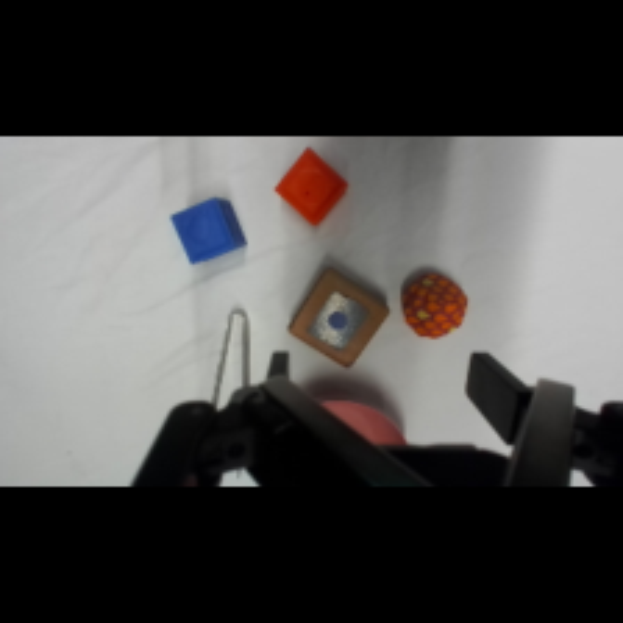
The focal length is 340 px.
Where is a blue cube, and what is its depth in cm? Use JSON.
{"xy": [209, 229], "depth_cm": 36.1}
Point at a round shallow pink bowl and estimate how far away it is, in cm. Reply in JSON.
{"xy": [374, 426], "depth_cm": 44.5}
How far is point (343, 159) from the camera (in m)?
0.385
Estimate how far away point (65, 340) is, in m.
0.453
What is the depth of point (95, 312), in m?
0.442
